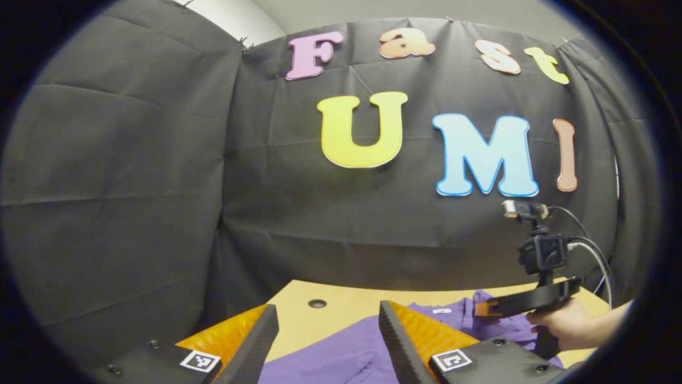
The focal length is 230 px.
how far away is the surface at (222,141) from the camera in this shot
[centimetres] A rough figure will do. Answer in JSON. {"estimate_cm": 100}
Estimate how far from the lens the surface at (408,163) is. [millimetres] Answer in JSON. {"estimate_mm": 737}
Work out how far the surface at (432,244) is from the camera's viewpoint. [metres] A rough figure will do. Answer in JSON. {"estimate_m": 0.69}
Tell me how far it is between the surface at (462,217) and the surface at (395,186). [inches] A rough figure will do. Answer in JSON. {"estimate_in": 10}
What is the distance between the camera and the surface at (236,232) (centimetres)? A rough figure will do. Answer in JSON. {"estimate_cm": 93}
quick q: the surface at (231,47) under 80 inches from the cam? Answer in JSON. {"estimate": true}
